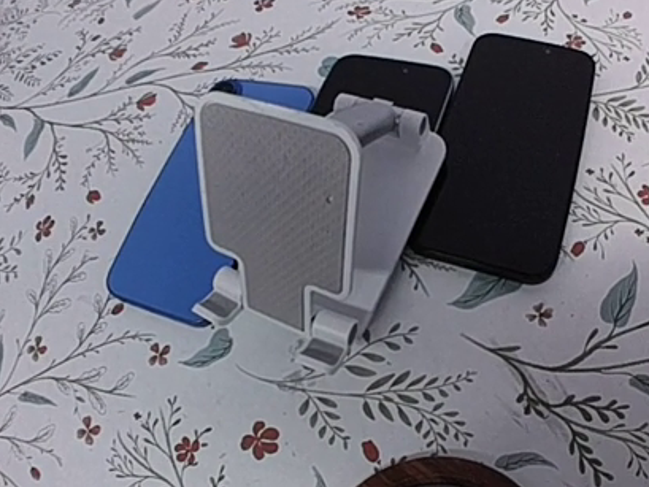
> Is the gap between the camera and the point at (459, 333) smaller than 0.1 m? (Y/N)
N.
> I'd like to know the distance between the point at (416, 21) and the point at (426, 417). Measure in m.
0.239 m.
> Is the point at (426, 417) nearer to the point the photo was taken from than the point at (545, 105)? (Y/N)
Y.
